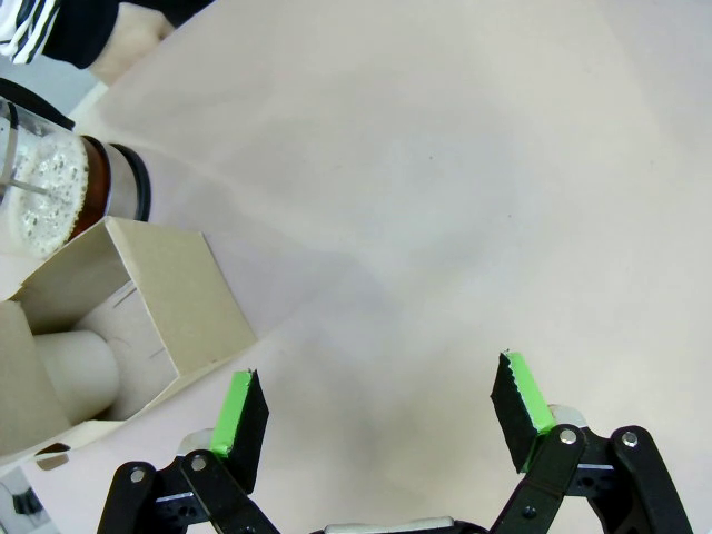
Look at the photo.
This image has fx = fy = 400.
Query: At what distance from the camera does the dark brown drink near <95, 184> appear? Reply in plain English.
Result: That's 198 millimeters.
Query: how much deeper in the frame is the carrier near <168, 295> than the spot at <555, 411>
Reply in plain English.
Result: Looks like 81 millimeters.
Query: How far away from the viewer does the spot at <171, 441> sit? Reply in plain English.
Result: About 253 millimeters from the camera.
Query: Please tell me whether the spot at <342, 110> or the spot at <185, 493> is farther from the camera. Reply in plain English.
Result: Looks like the spot at <342, 110>.
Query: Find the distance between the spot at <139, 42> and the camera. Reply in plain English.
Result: 269 millimeters from the camera.
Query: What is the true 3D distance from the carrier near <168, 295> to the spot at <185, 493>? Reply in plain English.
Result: About 114 millimeters.
